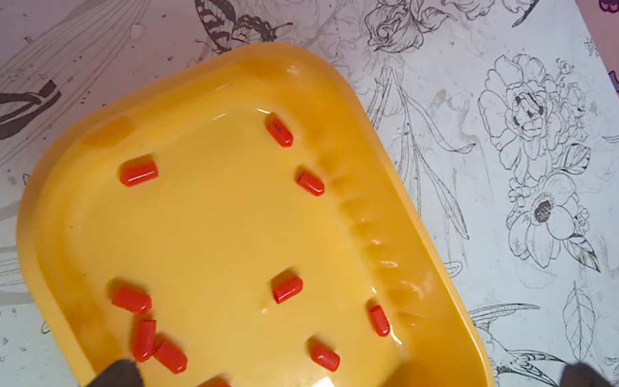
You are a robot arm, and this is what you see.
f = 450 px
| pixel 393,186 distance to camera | 24.8 centimetres. |
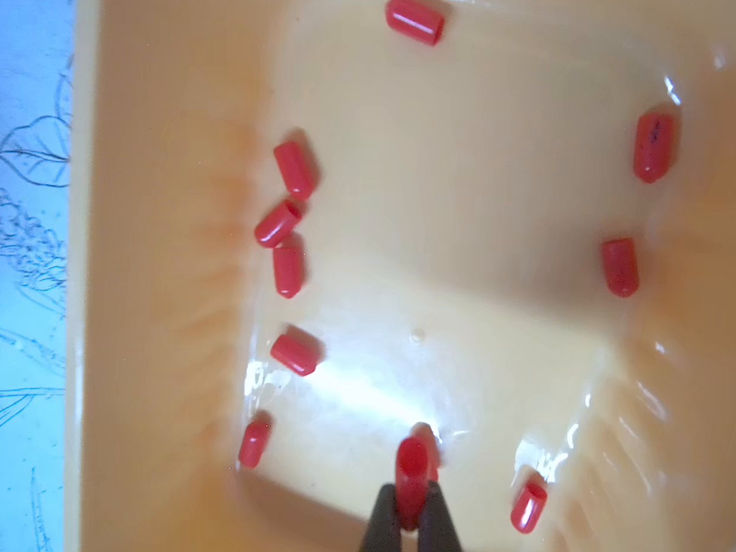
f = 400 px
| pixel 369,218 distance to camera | 14.7 centimetres. |
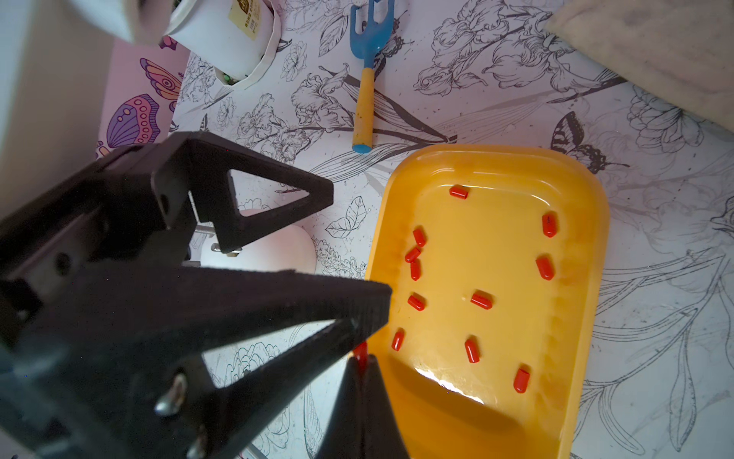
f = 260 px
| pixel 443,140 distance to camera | 29.8 centimetres. |
